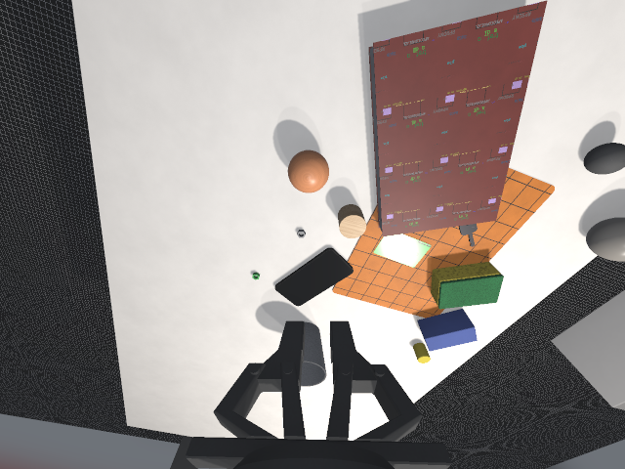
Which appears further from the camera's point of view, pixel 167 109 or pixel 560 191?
pixel 560 191

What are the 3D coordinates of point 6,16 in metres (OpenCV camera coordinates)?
(-1.270, -0.905, 0.974)

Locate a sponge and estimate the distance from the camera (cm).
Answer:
(466, 285), 40.2 cm

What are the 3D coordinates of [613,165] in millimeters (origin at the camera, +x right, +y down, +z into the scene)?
(380, -87, 296)

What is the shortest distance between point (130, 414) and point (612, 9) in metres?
1.383

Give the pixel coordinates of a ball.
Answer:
(308,171)

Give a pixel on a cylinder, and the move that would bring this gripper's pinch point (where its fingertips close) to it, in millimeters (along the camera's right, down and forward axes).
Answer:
[352,221], offset (56, -72, 216)

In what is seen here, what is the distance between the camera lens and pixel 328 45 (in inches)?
10.77

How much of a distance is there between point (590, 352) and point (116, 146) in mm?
2827

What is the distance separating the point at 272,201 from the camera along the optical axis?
1.239 feet

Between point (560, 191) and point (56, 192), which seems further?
point (56, 192)

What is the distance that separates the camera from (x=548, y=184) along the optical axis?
0.349 m

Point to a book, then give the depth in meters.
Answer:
[449,118], 0.282 meters

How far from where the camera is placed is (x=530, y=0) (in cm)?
24.9

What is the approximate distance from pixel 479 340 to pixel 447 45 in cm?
58.4

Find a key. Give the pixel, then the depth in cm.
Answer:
[469,232], 39.0 cm

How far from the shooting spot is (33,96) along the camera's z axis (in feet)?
3.688

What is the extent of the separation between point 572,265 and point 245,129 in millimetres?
604

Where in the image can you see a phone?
(314,277)

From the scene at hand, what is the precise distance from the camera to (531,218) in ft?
1.243

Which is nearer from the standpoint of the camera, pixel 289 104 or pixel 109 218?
pixel 289 104

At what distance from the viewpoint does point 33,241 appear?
157.2 centimetres

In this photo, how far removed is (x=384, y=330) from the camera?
20.99 inches
